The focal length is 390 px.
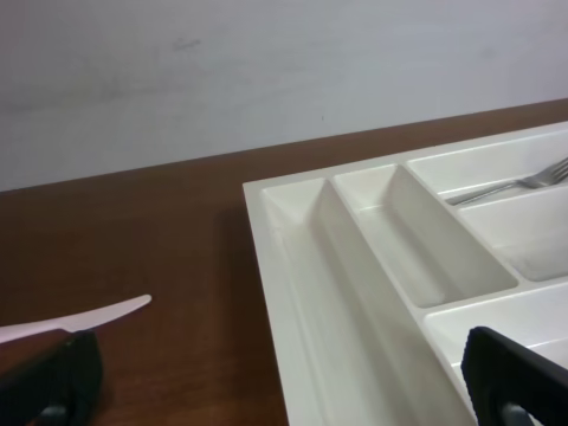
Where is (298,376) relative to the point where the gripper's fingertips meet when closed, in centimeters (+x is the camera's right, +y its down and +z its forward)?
(0.9, 6.0, 12.4)

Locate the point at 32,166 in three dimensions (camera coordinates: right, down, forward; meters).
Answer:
(-0.394, -0.073, 0.598)

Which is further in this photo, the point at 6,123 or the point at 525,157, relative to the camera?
the point at 6,123

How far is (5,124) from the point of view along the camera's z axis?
563 millimetres

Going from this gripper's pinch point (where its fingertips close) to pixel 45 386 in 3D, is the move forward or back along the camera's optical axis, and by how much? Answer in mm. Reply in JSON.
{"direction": "back", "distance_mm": 21}

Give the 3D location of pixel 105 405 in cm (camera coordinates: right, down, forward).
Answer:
(-12.8, 13.8, 27.4)

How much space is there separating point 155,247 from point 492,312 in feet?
1.098

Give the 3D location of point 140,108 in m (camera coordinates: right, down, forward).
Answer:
(-0.215, -0.156, 0.573)

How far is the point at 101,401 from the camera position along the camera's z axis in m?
0.276

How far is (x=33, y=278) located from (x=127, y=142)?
26.1cm

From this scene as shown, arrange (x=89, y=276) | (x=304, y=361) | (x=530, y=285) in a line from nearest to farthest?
(x=304, y=361)
(x=530, y=285)
(x=89, y=276)

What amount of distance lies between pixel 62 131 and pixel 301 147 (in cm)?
36.4

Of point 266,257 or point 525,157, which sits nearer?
point 266,257

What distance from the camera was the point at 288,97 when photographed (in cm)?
59.0

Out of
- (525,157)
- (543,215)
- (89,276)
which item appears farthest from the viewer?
(525,157)

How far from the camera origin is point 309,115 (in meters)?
0.609

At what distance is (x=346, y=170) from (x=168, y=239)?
0.215 m

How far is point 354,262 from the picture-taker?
1.116ft

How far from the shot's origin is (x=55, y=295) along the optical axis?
1.255 feet

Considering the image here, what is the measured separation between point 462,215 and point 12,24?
59.7cm

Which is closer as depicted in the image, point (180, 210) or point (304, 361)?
point (304, 361)

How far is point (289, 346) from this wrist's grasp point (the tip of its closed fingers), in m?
0.151

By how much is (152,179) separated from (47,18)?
0.247 metres

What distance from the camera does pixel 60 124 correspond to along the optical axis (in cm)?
57.2

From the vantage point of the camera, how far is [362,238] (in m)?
0.319

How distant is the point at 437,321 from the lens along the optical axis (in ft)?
0.805

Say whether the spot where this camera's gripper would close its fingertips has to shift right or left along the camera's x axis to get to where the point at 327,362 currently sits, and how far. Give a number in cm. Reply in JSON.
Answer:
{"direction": "right", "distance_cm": 3.2}
